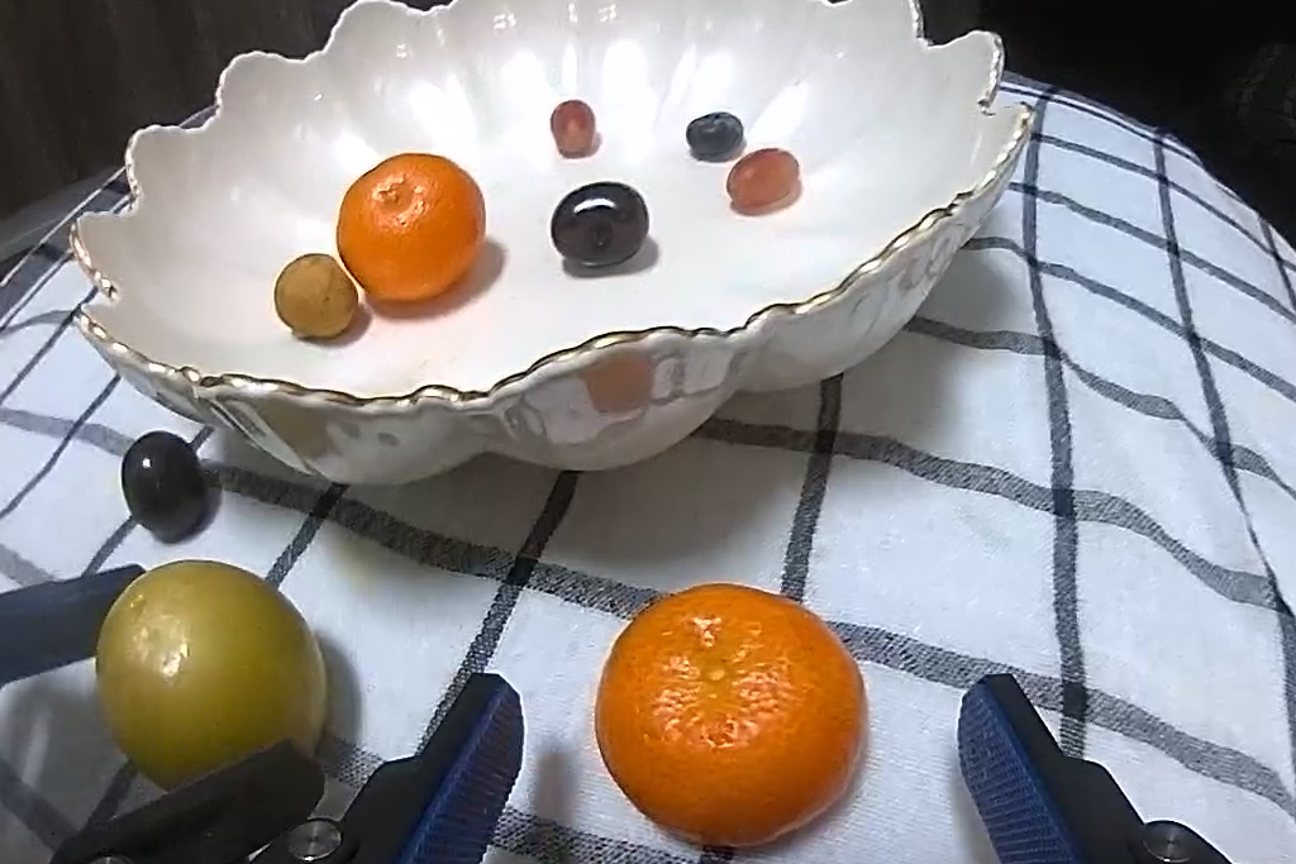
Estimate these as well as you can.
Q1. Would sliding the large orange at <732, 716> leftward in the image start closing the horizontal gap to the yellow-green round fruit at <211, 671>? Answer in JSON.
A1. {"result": "yes"}

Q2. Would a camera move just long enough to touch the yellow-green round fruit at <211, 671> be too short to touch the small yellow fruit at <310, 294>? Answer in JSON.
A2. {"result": "yes"}

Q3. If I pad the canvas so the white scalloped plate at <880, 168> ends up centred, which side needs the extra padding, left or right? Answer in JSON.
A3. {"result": "right"}

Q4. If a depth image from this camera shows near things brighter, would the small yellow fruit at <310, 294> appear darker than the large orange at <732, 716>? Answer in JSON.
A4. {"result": "yes"}

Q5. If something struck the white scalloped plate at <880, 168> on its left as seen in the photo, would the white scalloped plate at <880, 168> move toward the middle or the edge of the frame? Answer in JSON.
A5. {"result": "the edge"}

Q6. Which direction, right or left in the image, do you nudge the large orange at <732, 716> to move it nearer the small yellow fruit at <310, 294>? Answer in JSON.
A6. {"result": "left"}

